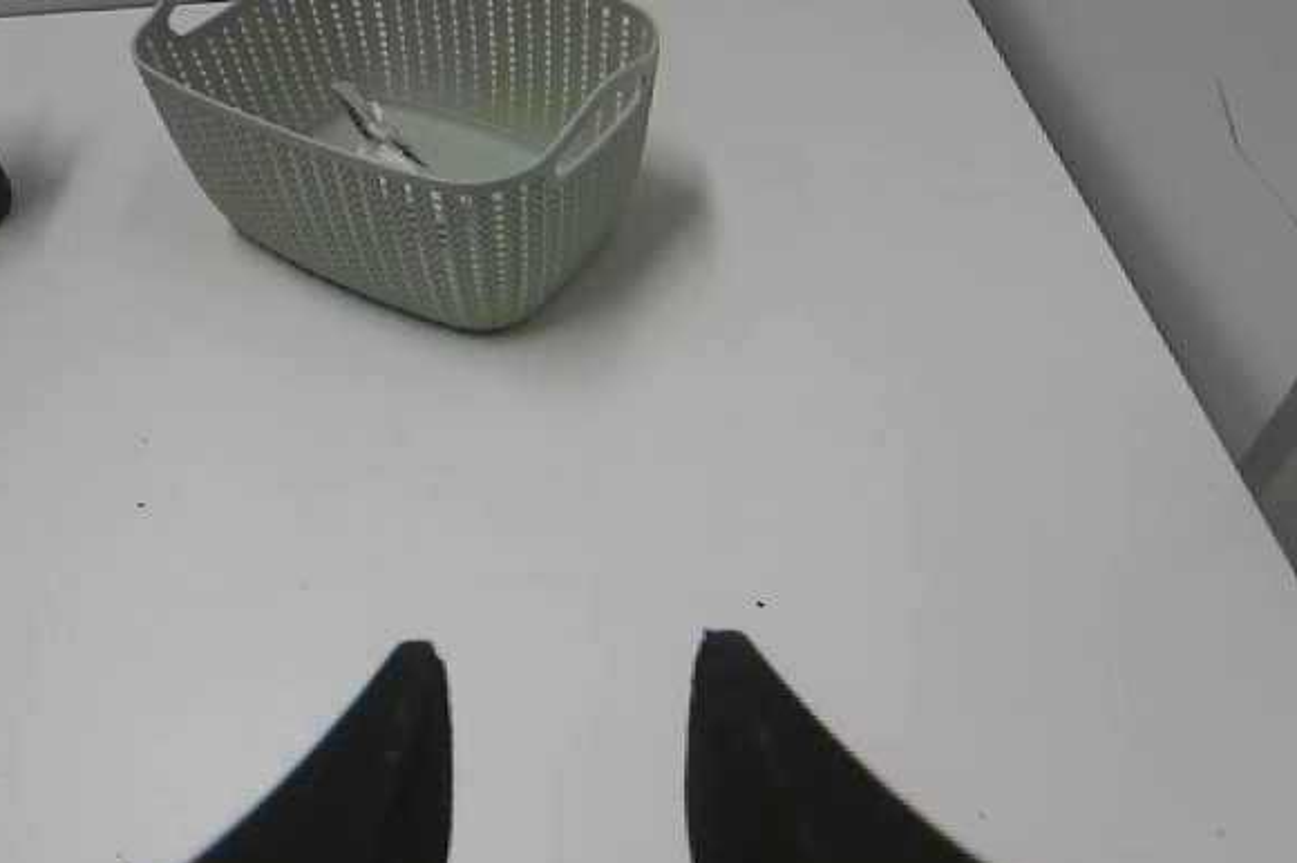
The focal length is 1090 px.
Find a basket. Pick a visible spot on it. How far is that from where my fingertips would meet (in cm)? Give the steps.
Where the fingertips would meet: at (576, 726), depth ≈ 12.1 cm
Basket: at (434, 155), depth ≈ 55.5 cm
Ahead = object depth − fingertip depth = 55.5 − 12.1 = 43.4 cm
Right of the fingertips ≈ -7.5 cm
Down from the fingertips ≈ -19.7 cm
Straight-line distance = √(ahead² + right² + down²) = √(43.4² + (-7.5)² + (-19.7)²) = 48.2 cm
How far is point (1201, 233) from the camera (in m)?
0.47
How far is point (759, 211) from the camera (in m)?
0.53
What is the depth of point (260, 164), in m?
0.45
